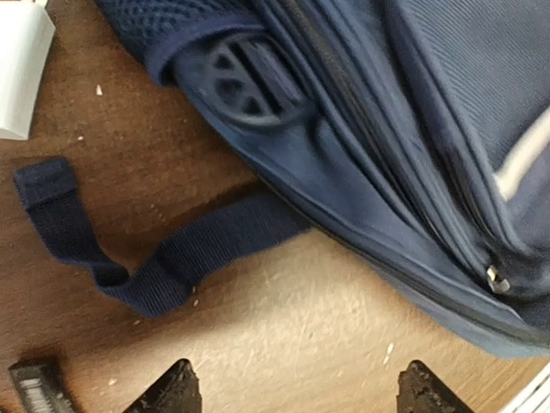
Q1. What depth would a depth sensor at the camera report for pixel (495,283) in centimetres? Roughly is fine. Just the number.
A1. 12

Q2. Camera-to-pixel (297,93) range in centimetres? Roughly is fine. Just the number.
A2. 11

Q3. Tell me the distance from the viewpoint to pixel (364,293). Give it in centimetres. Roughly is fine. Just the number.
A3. 17

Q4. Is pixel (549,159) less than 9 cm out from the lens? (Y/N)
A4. N

